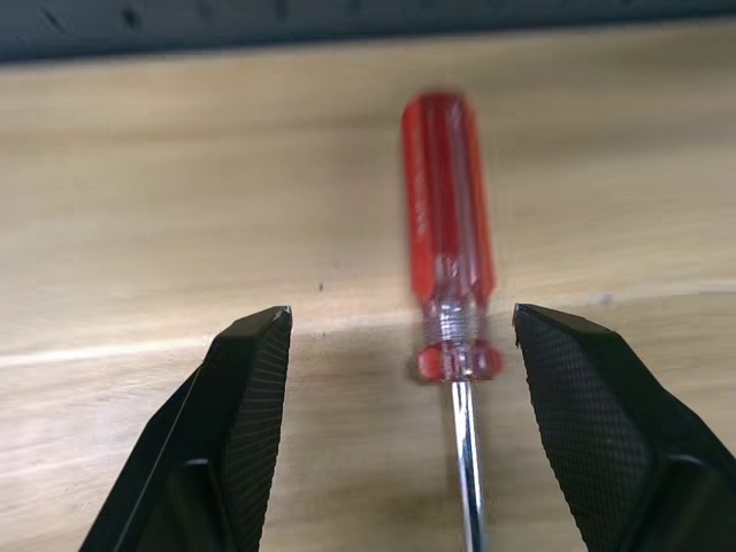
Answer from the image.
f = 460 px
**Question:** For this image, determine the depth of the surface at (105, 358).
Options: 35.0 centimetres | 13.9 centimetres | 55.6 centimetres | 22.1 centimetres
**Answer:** 13.9 centimetres

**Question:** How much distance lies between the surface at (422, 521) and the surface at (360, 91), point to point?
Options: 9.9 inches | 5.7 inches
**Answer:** 5.7 inches

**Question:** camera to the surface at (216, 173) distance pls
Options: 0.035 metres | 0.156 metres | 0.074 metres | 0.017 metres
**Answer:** 0.156 metres

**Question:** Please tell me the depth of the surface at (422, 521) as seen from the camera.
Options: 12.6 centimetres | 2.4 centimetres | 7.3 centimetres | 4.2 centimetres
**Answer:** 12.6 centimetres

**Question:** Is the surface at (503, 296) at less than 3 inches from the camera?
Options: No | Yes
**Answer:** No

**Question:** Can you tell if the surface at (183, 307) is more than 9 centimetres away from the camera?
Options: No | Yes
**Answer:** Yes

